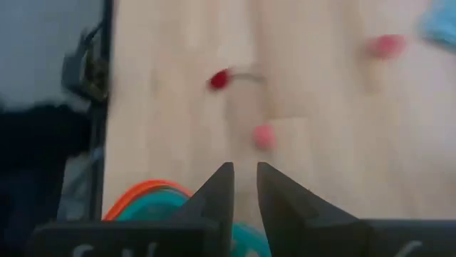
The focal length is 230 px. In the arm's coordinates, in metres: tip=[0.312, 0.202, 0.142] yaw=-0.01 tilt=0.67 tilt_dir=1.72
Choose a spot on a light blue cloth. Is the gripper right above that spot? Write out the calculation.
Light blue cloth: pixel (439, 21)
Where the gripper would land: (252, 188)
Gap right in the image ~ 0.242 m
Gap up in the image ~ 0.205 m
Image right, in the arm's axes = (cos(yaw), sin(yaw)) = (cos(-0.01), sin(-0.01)) = (1.000, -0.010)
Image up, in the arm's axes = (-sin(yaw), cos(yaw)) = (0.010, 1.000)
Move = gap right * image right + gap up * image up = 0.242 * (1.000, -0.010) + 0.205 * (0.010, 1.000) = (0.244, 0.203) m
Target = tip + move = (0.312, 0.202) + (0.244, 0.203) = (0.556, 0.405) m
Distance to move = sqrt(0.244**2 + 0.203**2) = 0.317 m
Lined up (within 0.02 m)? 0.317 >= 0.02, so no
